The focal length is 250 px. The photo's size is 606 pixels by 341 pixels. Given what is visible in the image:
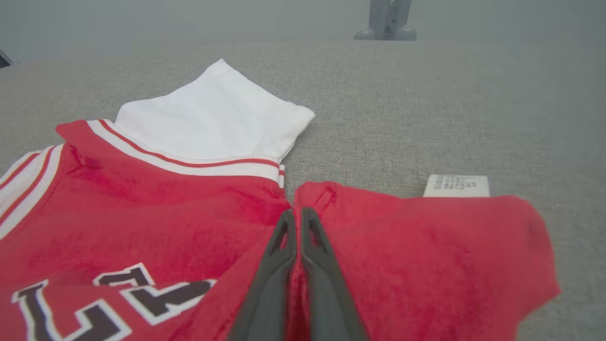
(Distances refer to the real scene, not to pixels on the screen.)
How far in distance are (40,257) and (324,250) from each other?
13.9 centimetres

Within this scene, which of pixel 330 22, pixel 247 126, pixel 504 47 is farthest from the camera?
pixel 330 22

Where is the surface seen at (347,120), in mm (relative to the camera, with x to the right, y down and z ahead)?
(31, -35, 183)

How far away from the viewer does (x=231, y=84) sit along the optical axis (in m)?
0.217

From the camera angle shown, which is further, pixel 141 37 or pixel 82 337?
pixel 141 37

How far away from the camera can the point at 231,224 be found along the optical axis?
0.367 ft

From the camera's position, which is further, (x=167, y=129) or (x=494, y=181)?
(x=167, y=129)

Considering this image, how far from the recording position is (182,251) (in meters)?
0.107

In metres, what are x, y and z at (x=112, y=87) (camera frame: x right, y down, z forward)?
(-0.191, -0.083, 0.252)

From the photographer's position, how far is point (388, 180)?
0.147 metres

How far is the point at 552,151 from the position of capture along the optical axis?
0.492ft

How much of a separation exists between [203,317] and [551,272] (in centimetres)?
12.6

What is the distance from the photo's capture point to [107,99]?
0.238m

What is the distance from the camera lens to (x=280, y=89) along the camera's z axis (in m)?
0.215

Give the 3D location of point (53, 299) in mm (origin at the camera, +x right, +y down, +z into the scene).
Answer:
(-90, 46, 82)

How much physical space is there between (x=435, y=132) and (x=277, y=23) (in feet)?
1.526

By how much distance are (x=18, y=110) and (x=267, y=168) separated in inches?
12.21

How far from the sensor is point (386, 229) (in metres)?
0.098

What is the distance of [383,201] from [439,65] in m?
0.159

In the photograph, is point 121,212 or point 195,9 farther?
point 195,9

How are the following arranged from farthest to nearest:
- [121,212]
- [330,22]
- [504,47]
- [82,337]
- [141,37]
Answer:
[141,37] → [330,22] → [504,47] → [121,212] → [82,337]

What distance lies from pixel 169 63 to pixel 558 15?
62.0 centimetres

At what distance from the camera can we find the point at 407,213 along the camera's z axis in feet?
0.339
